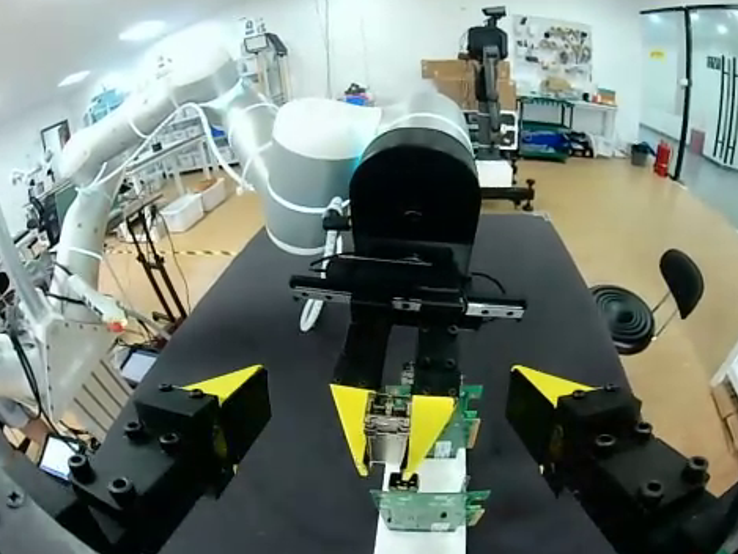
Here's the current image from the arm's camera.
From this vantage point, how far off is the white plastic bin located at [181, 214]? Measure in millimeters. Roughly 2613 mm.
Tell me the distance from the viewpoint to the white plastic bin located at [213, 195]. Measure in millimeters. It's roughly 3029 mm from the lens.
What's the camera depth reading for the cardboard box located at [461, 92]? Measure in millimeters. Its depth is about 3264 mm.
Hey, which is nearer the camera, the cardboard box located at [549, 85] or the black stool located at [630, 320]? It looks like the black stool is nearer.
